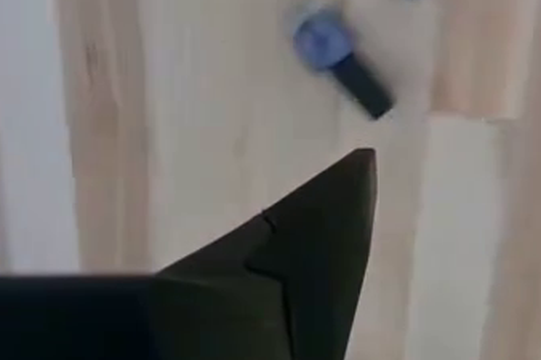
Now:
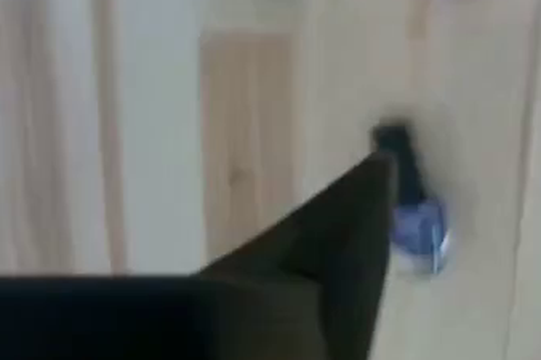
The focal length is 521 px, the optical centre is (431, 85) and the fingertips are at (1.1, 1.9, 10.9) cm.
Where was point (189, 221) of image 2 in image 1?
[51, 101]
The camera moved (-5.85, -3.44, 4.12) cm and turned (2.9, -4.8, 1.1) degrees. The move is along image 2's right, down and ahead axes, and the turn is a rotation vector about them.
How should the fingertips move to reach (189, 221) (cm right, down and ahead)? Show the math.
Match in image 1: (51, 101)
Lens distortion: small
With the camera's turn undone = (51, 101) rotated by (-2.9, 4.8, -1.1) degrees = (114, 132)
Shift in y = 132 - 221 = -89 px
Pixels from centre = 132 - 85 = 47 px
Depth = (focal length * move down - pixels from centre * move ahead) / shift = (521 * (-3.44) - 47 * 4.12) / (-89) = (-1792.24 - 193.64) / (-89) = -1985.88 / (-89) = 22.3 cm
Right of the camera = (x - centre x) * depth / focal length = (189 - 431) * 22.3 / 521 = -10.4 cm
Down from the camera = (y - centre y) * depth / focal length = (221 - 85) * 22.3 / 521 = 5.8 cm
From the fingertips = (right, down, depth) - fingertips = (-10.4, 5.8, 22.3) - (1.1, 1.9, 10.9) = (-11.5, 3.9, 11.4) cm
If I closed now, would that point be between the fingertips? no
